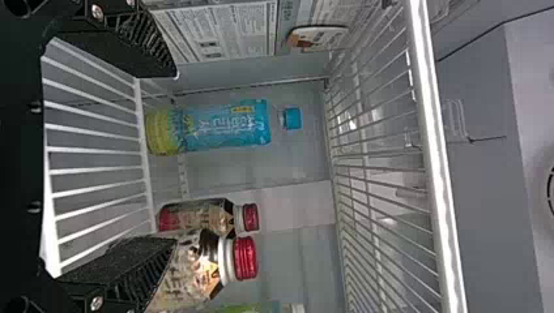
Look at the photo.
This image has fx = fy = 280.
Can you tell how much farther the camera is from pixel (284, 82) than from pixel (358, 251) (cm)?

Approx. 8.7 cm

Which object has the greater depth, pixel (178, 168) or pixel (212, 124)?

Pixel (178, 168)

If you measured straight from pixel (254, 119) to pixel (212, 124) with a ruler, what would you get (cm)?

Approx. 5.4 cm

Estimate the camera's range to pixel (241, 97). I need it in cm.

Approx. 53.7 cm

